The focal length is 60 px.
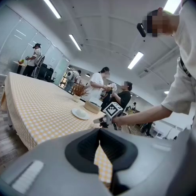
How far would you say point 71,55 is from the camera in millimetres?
3702

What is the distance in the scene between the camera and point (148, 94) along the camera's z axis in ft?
11.667

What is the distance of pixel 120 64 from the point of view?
3662 millimetres

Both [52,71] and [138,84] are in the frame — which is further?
[138,84]

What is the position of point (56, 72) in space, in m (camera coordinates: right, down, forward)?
(-2.812, -1.784, 3.384)

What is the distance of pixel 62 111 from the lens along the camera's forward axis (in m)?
0.357

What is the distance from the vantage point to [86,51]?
12.041ft

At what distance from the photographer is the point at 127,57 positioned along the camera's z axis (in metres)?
2.115

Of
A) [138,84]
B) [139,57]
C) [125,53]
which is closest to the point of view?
[139,57]

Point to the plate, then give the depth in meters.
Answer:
[80, 113], 0.450 meters

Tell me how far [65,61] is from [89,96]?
411.3 cm

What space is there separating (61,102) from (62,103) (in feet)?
0.119

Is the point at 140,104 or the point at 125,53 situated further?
the point at 140,104

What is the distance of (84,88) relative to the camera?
2.357 ft

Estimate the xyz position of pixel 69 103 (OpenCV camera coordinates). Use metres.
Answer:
(-0.290, 0.052, 0.564)

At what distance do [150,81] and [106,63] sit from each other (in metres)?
3.396

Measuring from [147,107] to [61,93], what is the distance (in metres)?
6.225

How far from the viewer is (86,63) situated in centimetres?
391.7
